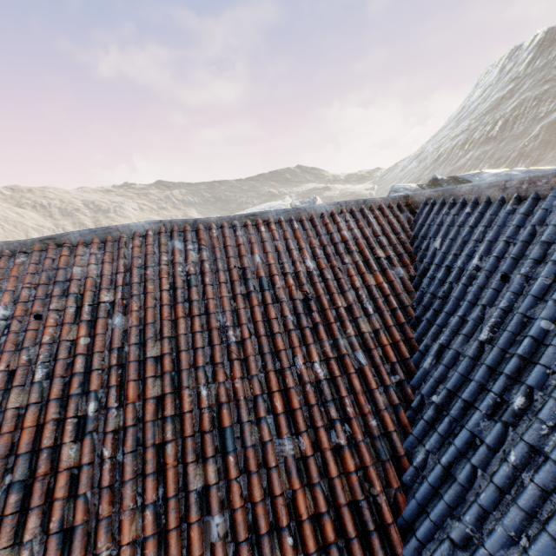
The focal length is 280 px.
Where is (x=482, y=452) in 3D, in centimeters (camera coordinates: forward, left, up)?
(232, -171, -145)

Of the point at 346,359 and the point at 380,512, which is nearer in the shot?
the point at 380,512

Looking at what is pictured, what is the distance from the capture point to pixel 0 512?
2.38 m

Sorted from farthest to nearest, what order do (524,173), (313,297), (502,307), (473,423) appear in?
(524,173), (313,297), (502,307), (473,423)

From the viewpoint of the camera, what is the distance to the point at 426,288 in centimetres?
383

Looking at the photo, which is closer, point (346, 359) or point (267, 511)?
point (267, 511)

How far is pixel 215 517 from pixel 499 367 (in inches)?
114

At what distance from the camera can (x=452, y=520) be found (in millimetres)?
2277

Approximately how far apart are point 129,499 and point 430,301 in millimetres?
3906

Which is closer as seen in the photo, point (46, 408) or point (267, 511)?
point (267, 511)

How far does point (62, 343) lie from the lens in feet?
10.4

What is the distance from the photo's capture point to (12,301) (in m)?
3.47

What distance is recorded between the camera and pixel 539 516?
6.26 ft

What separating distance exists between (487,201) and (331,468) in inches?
147

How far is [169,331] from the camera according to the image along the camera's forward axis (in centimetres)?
336

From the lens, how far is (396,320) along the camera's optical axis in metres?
3.72

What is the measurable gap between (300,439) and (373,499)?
0.84 m

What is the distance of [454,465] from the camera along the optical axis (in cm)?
246

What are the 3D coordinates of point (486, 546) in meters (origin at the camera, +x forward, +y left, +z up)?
(2.00, -1.50, -1.93)

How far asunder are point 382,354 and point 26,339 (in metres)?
4.18

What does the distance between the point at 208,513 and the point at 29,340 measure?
106 inches

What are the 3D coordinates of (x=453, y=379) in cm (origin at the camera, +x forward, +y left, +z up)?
(284, -180, -104)

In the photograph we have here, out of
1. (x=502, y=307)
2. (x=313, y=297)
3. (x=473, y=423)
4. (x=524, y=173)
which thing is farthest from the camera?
(x=524, y=173)
